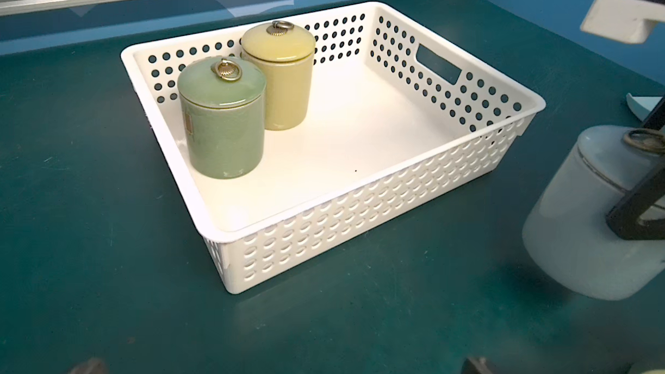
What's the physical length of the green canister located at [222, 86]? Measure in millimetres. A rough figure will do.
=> Roughly 101 millimetres.
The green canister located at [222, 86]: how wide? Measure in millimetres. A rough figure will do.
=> It measures about 70 millimetres.
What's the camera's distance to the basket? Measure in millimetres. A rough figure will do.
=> 423 millimetres from the camera.
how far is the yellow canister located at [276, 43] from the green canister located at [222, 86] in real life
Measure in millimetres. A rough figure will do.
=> It's about 83 millimetres.
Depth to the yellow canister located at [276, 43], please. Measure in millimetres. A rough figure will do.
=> 356 millimetres or so.
